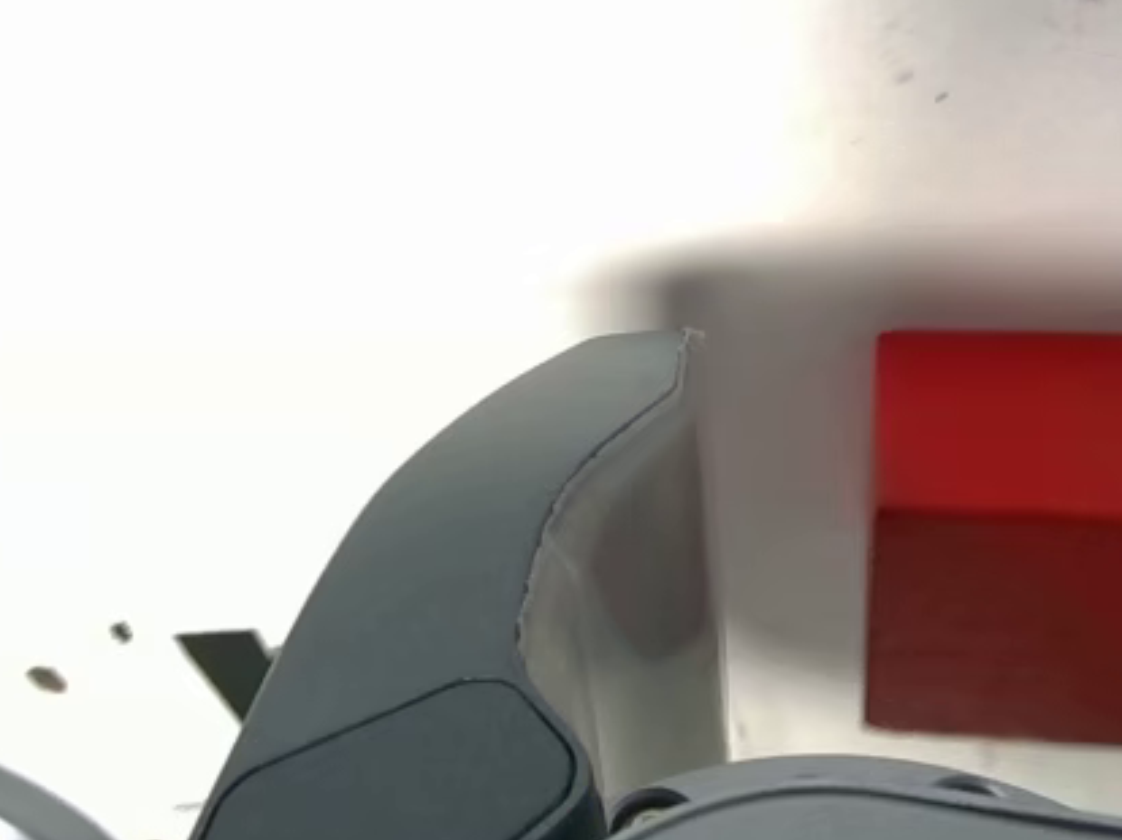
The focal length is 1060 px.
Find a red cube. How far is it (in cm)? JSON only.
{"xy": [1061, 518], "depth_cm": 11.3}
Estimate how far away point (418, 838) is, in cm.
6.5
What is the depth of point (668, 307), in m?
0.153
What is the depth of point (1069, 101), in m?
0.127
